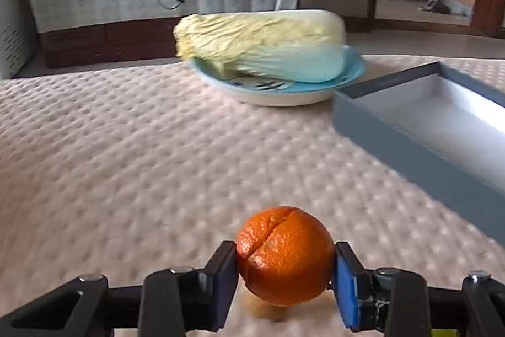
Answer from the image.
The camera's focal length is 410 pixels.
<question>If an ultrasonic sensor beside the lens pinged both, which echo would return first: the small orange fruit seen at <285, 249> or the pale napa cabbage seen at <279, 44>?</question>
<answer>The small orange fruit</answer>
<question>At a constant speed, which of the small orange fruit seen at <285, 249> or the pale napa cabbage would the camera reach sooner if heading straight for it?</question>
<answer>The small orange fruit</answer>
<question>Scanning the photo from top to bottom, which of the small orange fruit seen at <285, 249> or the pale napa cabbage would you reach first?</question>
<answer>The pale napa cabbage</answer>
